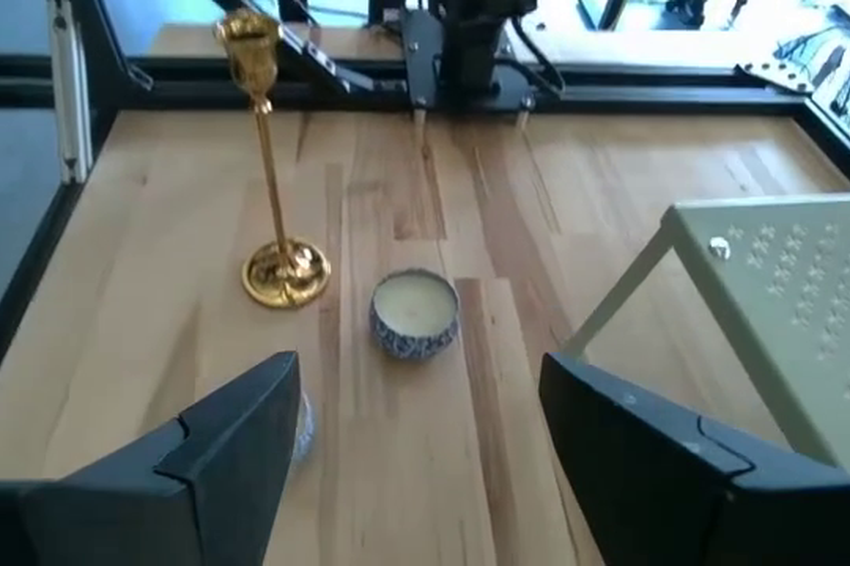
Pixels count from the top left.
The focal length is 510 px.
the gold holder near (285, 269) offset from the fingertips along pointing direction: 26.5 cm.
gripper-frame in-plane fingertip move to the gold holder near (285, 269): 8.4 cm left, then 6.8 cm down.
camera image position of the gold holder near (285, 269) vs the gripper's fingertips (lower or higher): Higher.
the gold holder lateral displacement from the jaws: 8.4 cm left.
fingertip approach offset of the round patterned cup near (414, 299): 22.6 cm.
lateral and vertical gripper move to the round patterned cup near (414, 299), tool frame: 1.1 cm right, then 7.6 cm down.
